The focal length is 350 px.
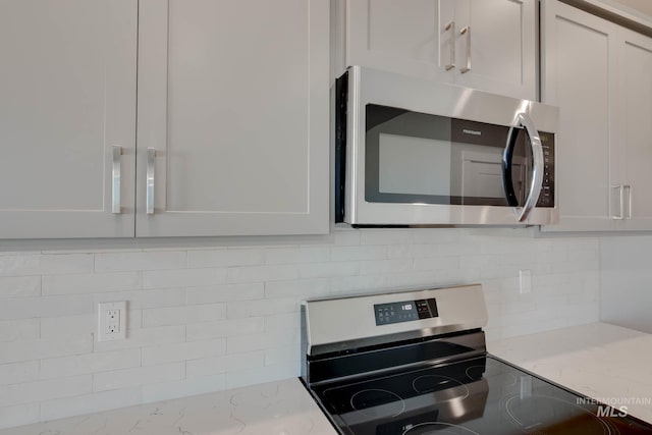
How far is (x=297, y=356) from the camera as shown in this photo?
118cm

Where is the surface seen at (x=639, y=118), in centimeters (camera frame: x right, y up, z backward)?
(128, 40, -143)

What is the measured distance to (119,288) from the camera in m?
0.98

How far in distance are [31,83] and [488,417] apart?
4.36 feet

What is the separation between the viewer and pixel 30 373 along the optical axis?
2.95 feet

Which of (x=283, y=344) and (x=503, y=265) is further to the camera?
(x=503, y=265)

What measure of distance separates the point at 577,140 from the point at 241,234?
1252 millimetres

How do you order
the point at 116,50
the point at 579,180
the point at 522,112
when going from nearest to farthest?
1. the point at 116,50
2. the point at 522,112
3. the point at 579,180

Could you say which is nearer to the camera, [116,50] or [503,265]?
[116,50]

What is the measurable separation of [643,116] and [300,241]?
1539 mm

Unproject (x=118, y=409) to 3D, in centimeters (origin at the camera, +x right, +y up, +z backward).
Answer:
(-57, -53, -97)

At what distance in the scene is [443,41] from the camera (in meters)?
1.06

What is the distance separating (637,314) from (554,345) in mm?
711

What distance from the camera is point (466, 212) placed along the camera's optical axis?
1.00m

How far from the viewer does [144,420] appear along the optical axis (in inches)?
36.3

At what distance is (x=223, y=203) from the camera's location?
0.83 metres

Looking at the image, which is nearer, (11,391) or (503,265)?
(11,391)

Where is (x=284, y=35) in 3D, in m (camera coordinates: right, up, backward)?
(-0.10, 0.46, -0.89)

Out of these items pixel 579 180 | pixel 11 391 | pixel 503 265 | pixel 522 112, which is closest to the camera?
pixel 11 391

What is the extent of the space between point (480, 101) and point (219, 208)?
2.60ft

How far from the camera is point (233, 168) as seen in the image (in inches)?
33.0

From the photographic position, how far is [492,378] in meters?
1.20

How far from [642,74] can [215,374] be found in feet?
6.56
